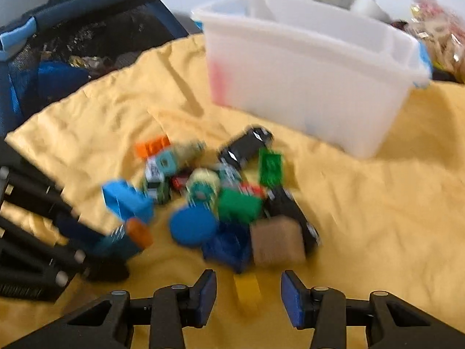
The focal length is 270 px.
Q: Does the tan cube at 277,238 measure wider than 2 centimeters across? Write 1 for yes and 0 for no.
A: 1
Q: Find the depth of the tan cube at 277,238. I need it in cm. Round it. Digits only.
A: 19
Q: Distance of the black toy car at 243,148 from the lens? I need it in cm. Round it. Digits only.
A: 27
